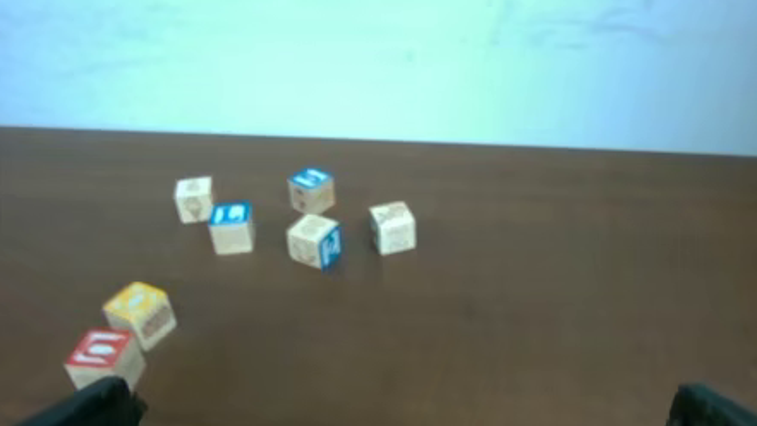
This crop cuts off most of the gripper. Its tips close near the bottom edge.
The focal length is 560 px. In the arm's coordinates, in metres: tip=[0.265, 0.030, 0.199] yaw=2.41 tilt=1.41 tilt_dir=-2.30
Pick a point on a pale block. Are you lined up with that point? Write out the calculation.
Pale block: pixel (138, 310)
Going straight down, the gripper lands: below the image
Offset right in the image ≈ -0.180 m
Offset up in the image ≈ 0.209 m
Image right, in the arm's axes = (cos(yaw), sin(yaw)) = (cos(2.41), sin(2.41)) = (-0.744, 0.668)
Image up, in the arm's axes = (-sin(yaw), cos(yaw)) = (-0.668, -0.744)
Move = offset right × image right + offset up × image up = -0.180 × (-0.744, 0.668) + 0.209 × (-0.668, -0.744) = (-0.006, -0.276) m
Goal = tip + move = (0.265, 0.030) + (-0.006, -0.276) = (0.259, -0.246) m
Distance to move = √((-0.006)² + (-0.276)²) = 0.276 m
Lined up (within 0.02 m)? 0.276 ≥ 0.02, so no
